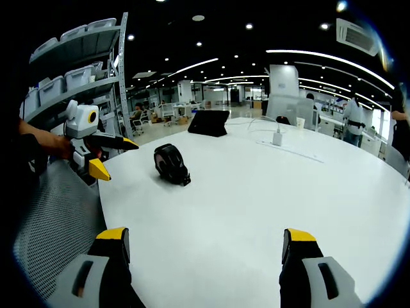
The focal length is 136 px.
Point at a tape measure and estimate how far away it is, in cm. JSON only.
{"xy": [171, 164], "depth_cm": 29.8}
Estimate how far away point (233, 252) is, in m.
0.16
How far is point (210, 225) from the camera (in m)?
0.20
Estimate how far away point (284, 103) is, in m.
0.99
